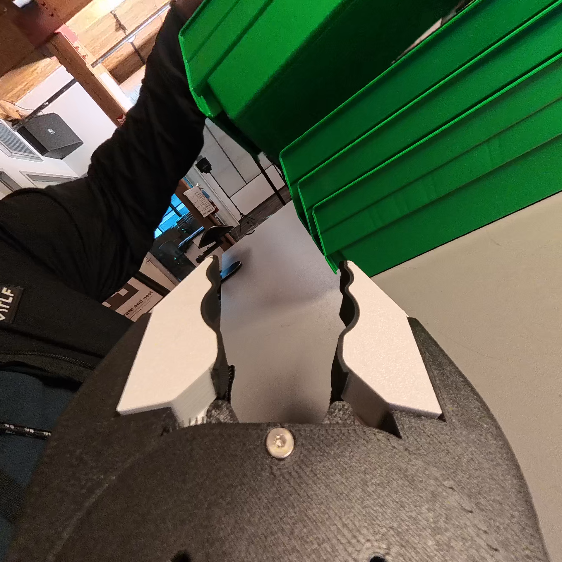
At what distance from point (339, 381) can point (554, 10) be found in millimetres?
231

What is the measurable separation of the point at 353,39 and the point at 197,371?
24.3cm

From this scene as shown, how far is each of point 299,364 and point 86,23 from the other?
150.84 inches

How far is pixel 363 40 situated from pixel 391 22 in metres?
0.023

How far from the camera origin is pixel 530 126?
0.163 m

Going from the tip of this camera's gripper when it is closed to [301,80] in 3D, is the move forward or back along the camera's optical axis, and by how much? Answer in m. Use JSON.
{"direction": "forward", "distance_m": 0.039}

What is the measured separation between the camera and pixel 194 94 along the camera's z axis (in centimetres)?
21.4

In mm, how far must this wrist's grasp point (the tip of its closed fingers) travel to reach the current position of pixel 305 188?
75

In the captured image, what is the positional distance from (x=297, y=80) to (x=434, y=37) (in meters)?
0.095

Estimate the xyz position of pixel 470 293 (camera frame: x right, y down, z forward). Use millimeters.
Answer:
(140, 9, 174)

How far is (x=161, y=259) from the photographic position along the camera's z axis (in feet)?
15.281

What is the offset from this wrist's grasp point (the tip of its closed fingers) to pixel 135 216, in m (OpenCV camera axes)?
(-0.261, -0.101, 0.271)

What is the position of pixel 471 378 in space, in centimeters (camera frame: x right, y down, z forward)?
(10.9, 5.6, 13.5)

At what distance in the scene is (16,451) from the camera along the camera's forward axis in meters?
0.176

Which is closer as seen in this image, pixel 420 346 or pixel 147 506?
pixel 147 506

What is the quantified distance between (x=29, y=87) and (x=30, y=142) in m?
0.684

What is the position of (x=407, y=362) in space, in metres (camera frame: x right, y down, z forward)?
(0.040, 0.025, 0.074)

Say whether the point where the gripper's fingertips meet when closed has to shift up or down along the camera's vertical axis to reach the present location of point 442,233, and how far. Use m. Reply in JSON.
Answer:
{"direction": "up", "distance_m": 0.029}

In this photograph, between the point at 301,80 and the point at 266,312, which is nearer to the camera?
the point at 301,80

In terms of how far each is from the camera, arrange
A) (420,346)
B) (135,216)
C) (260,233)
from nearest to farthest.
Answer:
(420,346) < (135,216) < (260,233)

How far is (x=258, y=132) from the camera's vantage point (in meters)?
0.229

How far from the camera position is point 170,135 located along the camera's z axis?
341mm

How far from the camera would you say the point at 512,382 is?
0.124 metres

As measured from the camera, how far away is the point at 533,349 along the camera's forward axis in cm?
12.9

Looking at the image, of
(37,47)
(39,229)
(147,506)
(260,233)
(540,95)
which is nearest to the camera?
(147,506)

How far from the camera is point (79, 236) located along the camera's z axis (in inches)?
14.58

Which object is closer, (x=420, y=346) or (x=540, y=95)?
(x=420, y=346)
